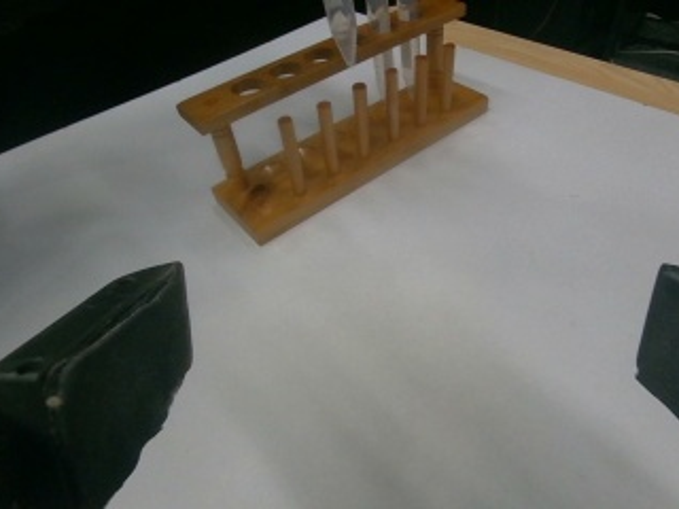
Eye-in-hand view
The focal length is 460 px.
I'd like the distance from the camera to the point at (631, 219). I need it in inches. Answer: 11.7 inches
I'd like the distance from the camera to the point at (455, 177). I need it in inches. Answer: 13.8 inches
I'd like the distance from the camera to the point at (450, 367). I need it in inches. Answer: 9.6 inches
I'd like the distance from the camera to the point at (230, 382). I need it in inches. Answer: 10.0 inches
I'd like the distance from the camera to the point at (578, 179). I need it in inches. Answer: 13.0 inches
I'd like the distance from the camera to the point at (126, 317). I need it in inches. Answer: 2.7 inches
